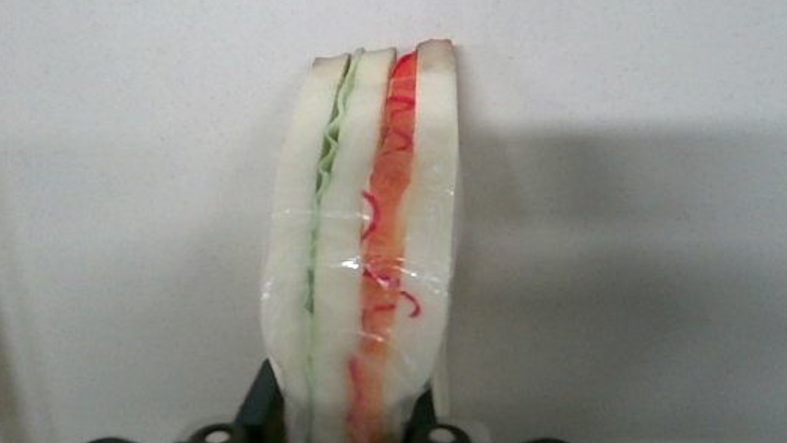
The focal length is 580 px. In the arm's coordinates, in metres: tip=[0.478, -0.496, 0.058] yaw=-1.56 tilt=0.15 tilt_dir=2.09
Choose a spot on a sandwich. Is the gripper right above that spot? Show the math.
Sandwich: at (365, 272)
Spot straight below the gripper: (348, 389)
Error right in the picture ~ 0.009 m
Error up in the picture ~ 0.043 m
Picture right, in the arm's axes = (cos(yaw), sin(yaw)) = (cos(-1.56), sin(-1.56)) = (0.011, -1.000)
Picture up, in the arm's axes = (-sin(yaw), cos(yaw)) = (1.000, 0.011)
Move = error right * picture right + error up * picture up = 0.009 * (0.011, -1.000) + 0.043 * (1.000, 0.011) = (0.043, -0.009) m
Goal = tip + move = (0.478, -0.496) + (0.043, -0.009) = (0.521, -0.505) m
Distance to move = sqrt(0.043**2 + (-0.009)**2) = 0.044 m
Lined up (within 0.02 m)? 0.044 >= 0.02, so no
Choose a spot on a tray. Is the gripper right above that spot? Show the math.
Tray: at (660, 59)
Spot straight below the gripper: (348, 389)
Error right in the picture ~ 0.091 m
Error up in the picture ~ 0.090 m
Picture right, in the arm's axes = (cos(yaw), sin(yaw)) = (cos(-1.56), sin(-1.56)) = (0.011, -1.000)
Picture up, in the arm's axes = (-sin(yaw), cos(yaw)) = (1.000, 0.011)
Move = error right * picture right + error up * picture up = 0.091 * (0.011, -1.000) + 0.090 * (1.000, 0.011) = (0.091, -0.090) m
Goal = tip + move = (0.478, -0.496) + (0.091, -0.090) = (0.569, -0.586) m
Distance to move = sqrt(0.091**2 + (-0.090)**2) = 0.128 m
Lined up (within 0.02 m)? 0.128 >= 0.02, so no
